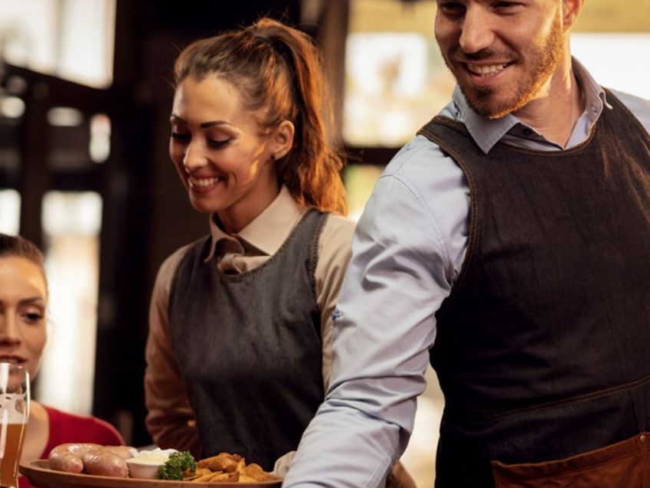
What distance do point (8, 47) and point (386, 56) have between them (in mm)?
2348

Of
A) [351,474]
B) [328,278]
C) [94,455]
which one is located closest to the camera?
[351,474]

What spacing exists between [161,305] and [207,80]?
468 millimetres

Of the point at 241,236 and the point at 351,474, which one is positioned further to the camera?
the point at 241,236

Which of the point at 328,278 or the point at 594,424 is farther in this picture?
the point at 328,278

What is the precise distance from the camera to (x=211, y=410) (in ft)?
7.83

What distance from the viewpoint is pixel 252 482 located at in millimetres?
1813

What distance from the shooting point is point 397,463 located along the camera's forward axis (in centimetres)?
235

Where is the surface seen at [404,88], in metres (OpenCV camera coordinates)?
(0.50, -0.98, 8.16)

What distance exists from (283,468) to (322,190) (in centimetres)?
82

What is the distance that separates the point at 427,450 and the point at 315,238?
18.1ft

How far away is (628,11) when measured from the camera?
7.72 meters

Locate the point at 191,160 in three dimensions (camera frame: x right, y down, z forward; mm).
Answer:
(-253, -157, 2439)

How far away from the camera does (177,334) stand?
2510 millimetres

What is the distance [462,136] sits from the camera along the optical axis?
2024 mm

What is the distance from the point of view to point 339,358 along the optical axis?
1.82 m

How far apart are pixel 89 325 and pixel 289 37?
5994 millimetres

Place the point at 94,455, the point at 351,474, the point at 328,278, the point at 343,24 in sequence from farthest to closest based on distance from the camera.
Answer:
1. the point at 343,24
2. the point at 328,278
3. the point at 94,455
4. the point at 351,474

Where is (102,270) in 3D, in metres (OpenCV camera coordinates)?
(-1.47, 0.18, 8.51)

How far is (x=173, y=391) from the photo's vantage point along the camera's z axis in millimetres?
2647

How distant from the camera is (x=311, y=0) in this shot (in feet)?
28.1

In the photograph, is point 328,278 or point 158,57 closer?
point 328,278

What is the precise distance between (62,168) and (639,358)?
641 cm
